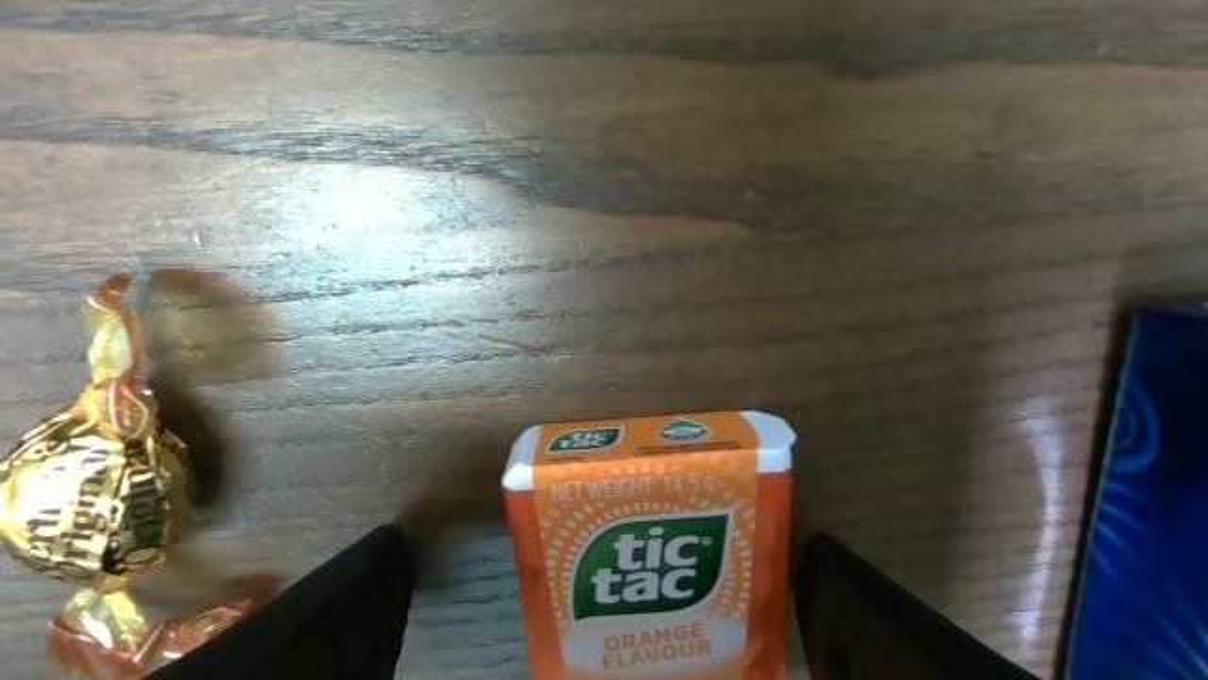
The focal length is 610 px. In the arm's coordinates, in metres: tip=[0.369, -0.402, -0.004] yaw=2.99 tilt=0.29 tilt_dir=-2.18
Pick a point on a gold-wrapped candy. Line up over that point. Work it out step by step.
Gold-wrapped candy: pixel (85, 493)
Where the gripper would land: (592, 568)
Offset right in the picture: about -0.070 m
Offset up in the picture: about 0.017 m
Picture right, in the arm's axes = (cos(yaw), sin(yaw)) = (cos(2.99), sin(2.99)) = (-0.989, 0.151)
Picture up, in the arm's axes = (-sin(yaw), cos(yaw)) = (-0.151, -0.989)
Move = offset right * picture right + offset up * picture up = -0.070 * (-0.989, 0.151) + 0.017 * (-0.151, -0.989) = (0.067, -0.027) m
New position = tip + move = (0.369, -0.402) + (0.067, -0.027) = (0.436, -0.429) m
Distance to move = sqrt(0.067^2 + (-0.027)^2) = 0.072 m
Lined up before moving (within 0.02 m)? 0.072 >= 0.02, so no
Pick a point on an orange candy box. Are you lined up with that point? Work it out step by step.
Orange candy box: pixel (648, 548)
Where the gripper would land: (592, 568)
Offset right in the picture: about 0.007 m
Offset up in the picture: about 0.010 m
Picture right, in the arm's axes = (cos(yaw), sin(yaw)) = (cos(2.99), sin(2.99)) = (-0.989, 0.151)
Picture up, in the arm's axes = (-sin(yaw), cos(yaw)) = (-0.151, -0.989)
Move = offset right * picture right + offset up * picture up = 0.007 * (-0.989, 0.151) + 0.010 * (-0.151, -0.989) = (-0.008, -0.009) m
New position = tip + move = (0.369, -0.402) + (-0.008, -0.009) = (0.361, -0.411) m
Distance to move = sqrt((-0.008)^2 + (-0.009)^2) = 0.012 m
Lined up (within 0.02 m)? 0.012 < 0.02, so yes
